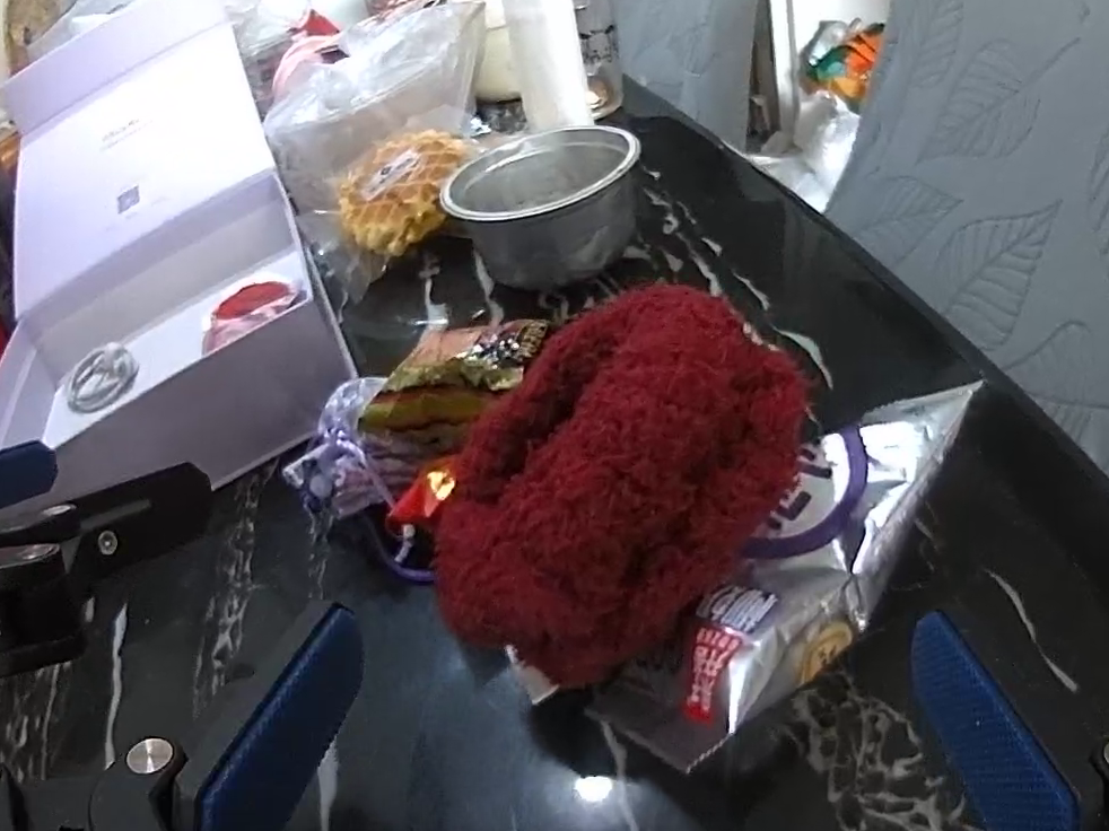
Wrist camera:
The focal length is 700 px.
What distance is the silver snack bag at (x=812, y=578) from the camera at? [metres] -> Approx. 0.152 m
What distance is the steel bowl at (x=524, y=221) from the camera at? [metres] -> Approx. 0.287 m
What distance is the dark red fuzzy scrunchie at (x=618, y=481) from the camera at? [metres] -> Approx. 0.136 m
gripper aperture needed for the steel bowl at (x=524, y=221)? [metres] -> Approx. 0.078 m
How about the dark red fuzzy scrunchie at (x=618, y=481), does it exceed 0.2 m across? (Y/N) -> N
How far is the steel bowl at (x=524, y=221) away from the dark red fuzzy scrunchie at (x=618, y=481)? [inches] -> Approx. 7.2 in
